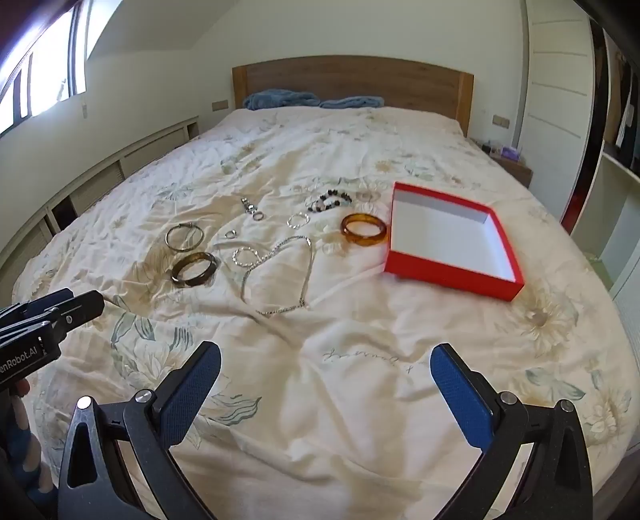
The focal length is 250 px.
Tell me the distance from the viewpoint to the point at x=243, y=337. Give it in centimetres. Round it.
Around 24cm.
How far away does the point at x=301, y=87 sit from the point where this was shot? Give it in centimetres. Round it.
147cm or so.
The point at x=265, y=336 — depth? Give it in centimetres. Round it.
Looks like 25cm.
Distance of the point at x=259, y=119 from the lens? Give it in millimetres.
The point at x=259, y=119 sits about 1246mm away.
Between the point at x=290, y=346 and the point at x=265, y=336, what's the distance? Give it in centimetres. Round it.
It's about 3cm.
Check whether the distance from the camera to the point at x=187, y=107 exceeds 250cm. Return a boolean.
False
